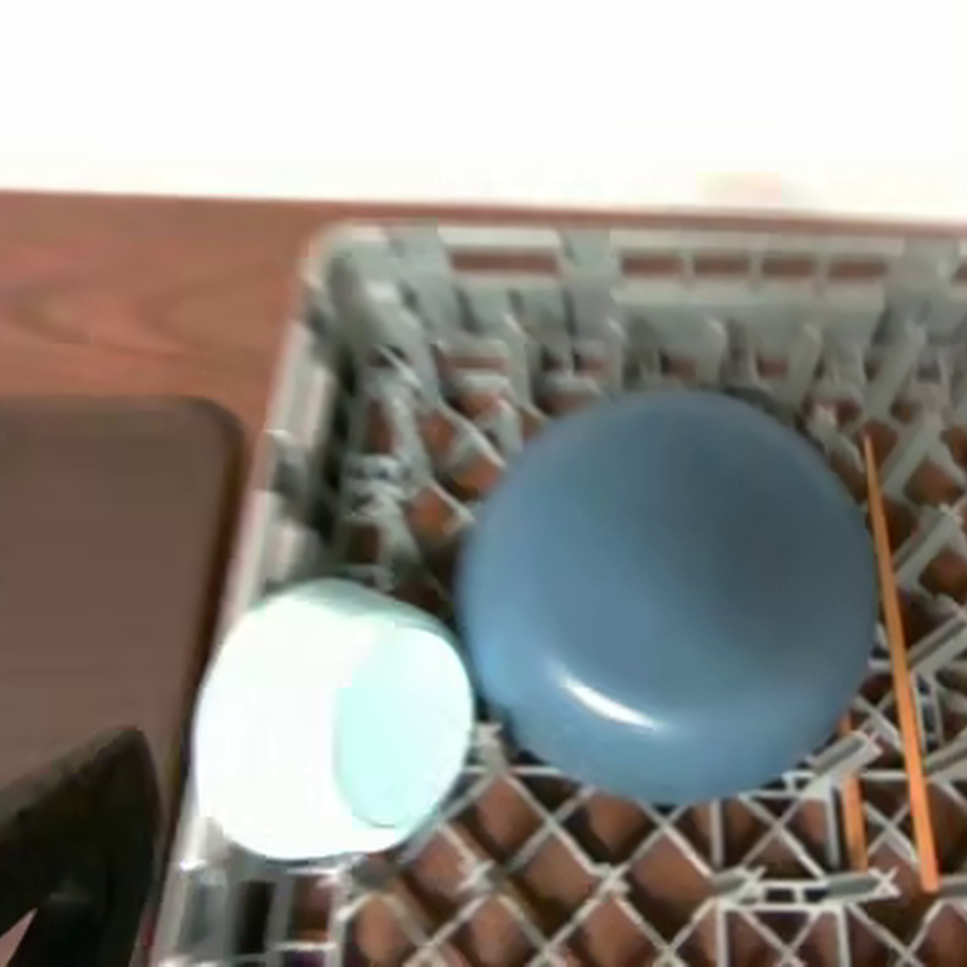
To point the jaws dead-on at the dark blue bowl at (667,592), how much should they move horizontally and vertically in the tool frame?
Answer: The gripper should go 0.026 m right and 0.127 m down.
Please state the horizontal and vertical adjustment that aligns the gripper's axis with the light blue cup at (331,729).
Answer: To line the gripper up with the light blue cup at (331,729) in its own frame, it should move 0.105 m left and 0.155 m down.
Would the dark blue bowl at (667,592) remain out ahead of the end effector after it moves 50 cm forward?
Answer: no
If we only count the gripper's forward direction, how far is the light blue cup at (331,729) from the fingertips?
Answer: 0.191 m more.
